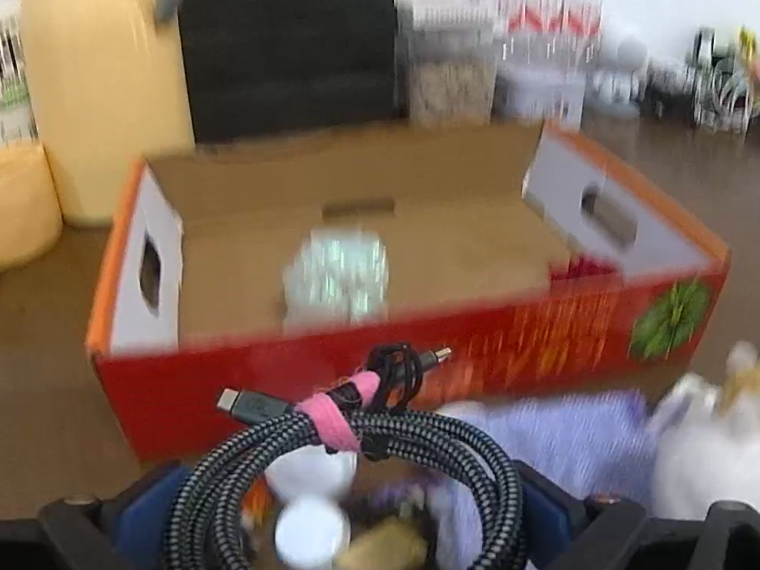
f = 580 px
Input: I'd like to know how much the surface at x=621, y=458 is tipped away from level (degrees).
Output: about 6 degrees
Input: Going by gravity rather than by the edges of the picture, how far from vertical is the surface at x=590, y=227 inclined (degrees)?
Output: about 10 degrees
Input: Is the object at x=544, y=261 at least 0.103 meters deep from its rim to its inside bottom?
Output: no
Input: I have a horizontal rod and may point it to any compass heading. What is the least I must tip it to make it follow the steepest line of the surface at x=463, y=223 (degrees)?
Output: about 2 degrees
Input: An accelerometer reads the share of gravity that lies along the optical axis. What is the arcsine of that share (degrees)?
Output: about 34 degrees
